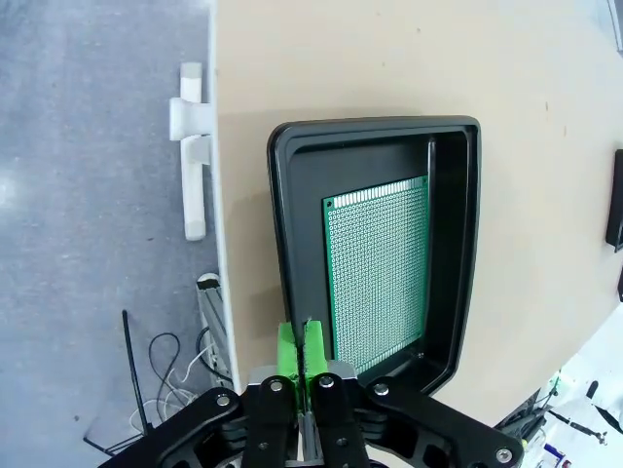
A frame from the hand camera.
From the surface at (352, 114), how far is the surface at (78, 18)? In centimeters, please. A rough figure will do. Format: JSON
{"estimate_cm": 104}
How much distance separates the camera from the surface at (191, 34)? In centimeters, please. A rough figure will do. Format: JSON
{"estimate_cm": 89}
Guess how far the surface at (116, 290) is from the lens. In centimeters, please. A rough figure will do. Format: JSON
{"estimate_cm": 98}
